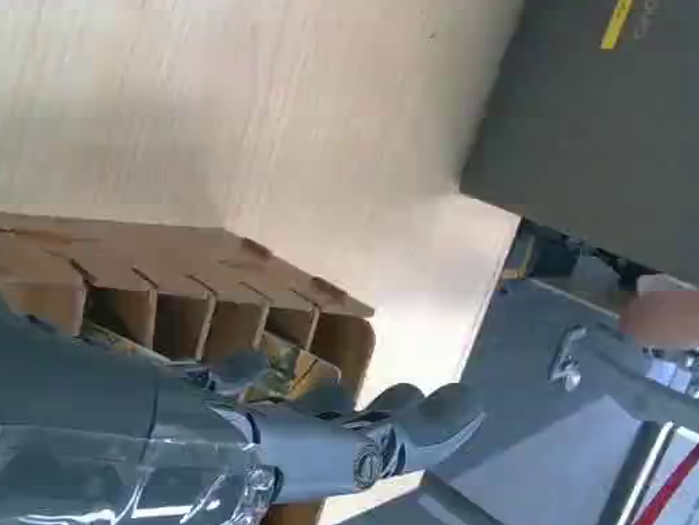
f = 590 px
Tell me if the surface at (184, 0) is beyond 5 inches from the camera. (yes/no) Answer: Yes.
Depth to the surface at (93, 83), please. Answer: 11.2 inches.
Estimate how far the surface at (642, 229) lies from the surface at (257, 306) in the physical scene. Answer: 10.9 inches.
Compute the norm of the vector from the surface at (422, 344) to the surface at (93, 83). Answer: 17.0 inches.
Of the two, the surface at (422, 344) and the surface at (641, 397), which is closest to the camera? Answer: The surface at (422, 344).
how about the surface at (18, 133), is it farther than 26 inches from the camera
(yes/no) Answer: No.
